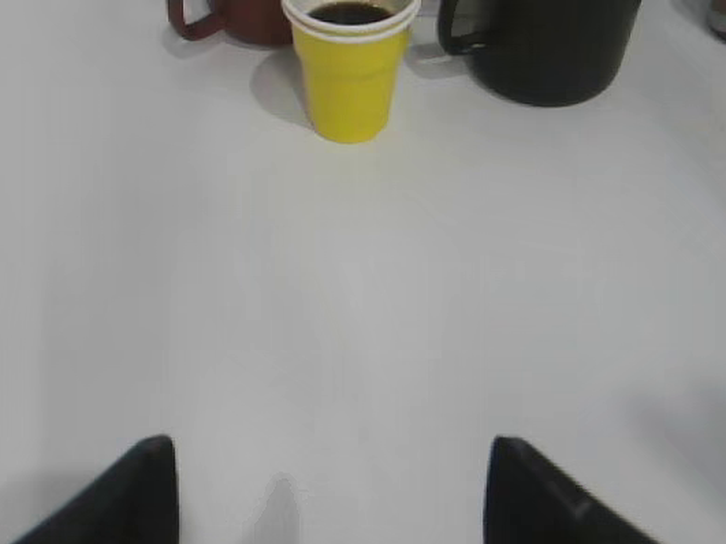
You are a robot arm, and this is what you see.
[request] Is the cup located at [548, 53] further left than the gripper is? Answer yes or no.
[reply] no
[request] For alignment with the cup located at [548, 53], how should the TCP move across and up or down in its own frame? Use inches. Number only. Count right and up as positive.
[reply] 5.0, 2.8
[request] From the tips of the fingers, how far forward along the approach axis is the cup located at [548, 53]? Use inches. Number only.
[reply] 12.1
